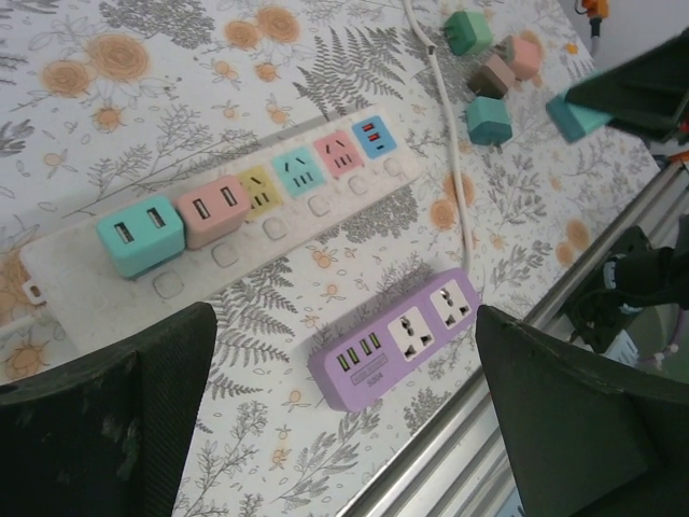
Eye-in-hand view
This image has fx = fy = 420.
Increasing the gripper's distance from the purple power strip at (x=374, y=355) requires a lateral move to the left.
In image terms, the vertical direction the teal plug at (x=467, y=31) must move to reach the purple power strip at (x=374, y=355) is down.
toward the purple power strip at (x=374, y=355), the camera-relative depth direction for the teal plug at (x=467, y=31): closer
